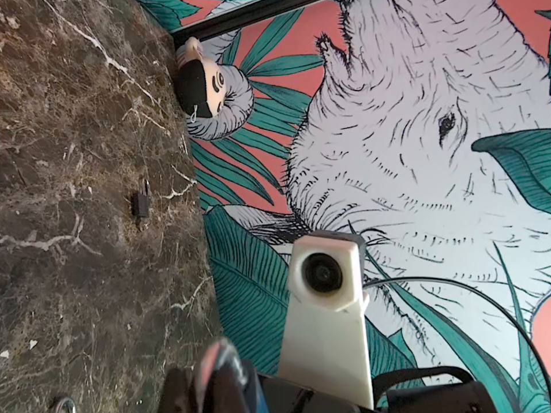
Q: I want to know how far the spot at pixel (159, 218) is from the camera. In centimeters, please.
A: 57.5 cm
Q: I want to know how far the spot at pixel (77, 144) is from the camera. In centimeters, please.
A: 39.9 cm
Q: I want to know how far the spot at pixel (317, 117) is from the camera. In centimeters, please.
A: 80.8 cm
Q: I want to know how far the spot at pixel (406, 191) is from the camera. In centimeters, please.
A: 78.2 cm
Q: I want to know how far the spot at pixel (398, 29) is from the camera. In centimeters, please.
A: 78.5 cm
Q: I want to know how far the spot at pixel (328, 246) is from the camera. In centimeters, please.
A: 21.0 cm
